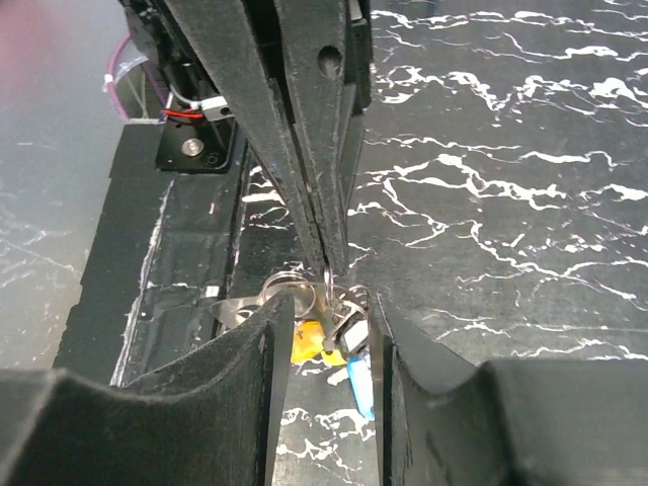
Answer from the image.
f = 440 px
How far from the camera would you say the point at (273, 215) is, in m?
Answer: 0.392 meters
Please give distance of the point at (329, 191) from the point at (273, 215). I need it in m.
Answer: 0.239 meters
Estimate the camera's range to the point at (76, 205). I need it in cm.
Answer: 41.3 centimeters
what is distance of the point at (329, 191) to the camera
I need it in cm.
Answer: 15.7 centimeters
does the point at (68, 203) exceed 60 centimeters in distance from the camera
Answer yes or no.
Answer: no
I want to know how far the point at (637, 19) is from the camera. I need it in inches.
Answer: 18.3 inches
